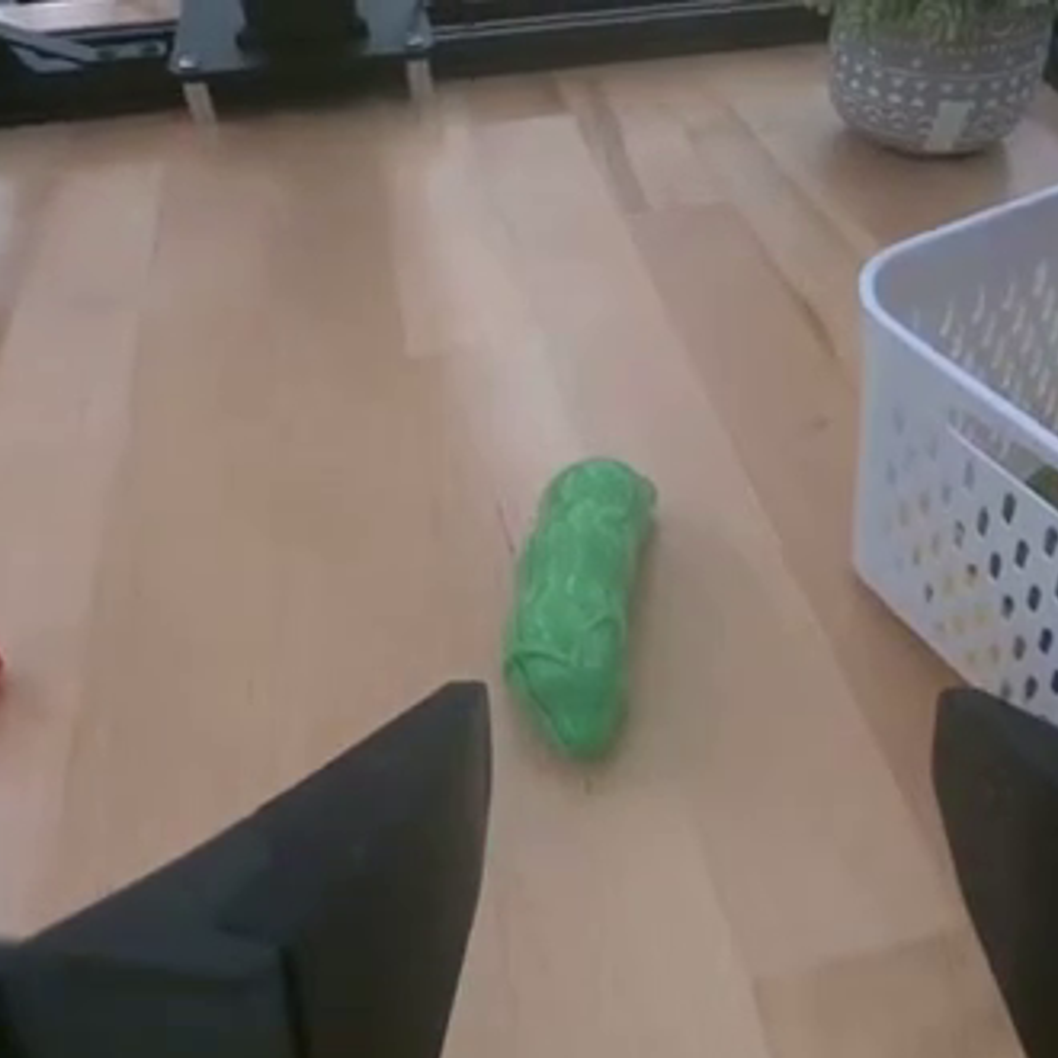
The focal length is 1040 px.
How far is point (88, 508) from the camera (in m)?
0.312
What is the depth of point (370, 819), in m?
0.072
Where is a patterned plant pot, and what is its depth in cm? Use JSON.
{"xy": [931, 97], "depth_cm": 43.3}
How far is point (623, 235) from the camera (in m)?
0.420
